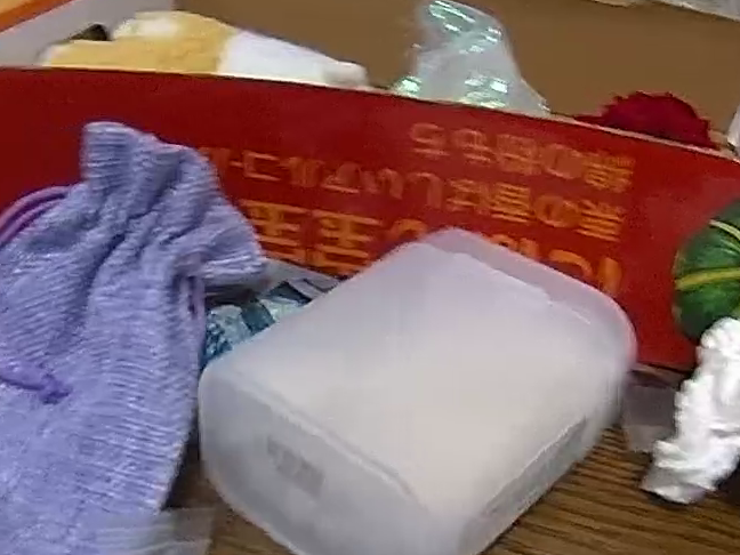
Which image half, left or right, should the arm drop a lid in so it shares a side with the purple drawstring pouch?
left
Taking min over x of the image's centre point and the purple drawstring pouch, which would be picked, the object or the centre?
the object
